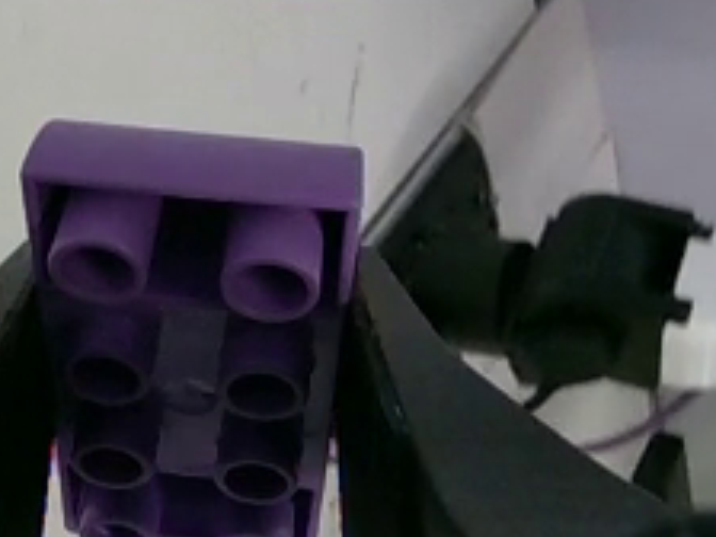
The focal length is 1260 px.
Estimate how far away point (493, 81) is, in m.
0.76
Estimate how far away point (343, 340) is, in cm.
12.4
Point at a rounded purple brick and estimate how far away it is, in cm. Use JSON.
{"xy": [276, 241], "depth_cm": 11.2}
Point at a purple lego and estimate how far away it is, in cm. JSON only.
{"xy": [193, 257], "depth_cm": 12.1}
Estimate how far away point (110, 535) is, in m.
0.15
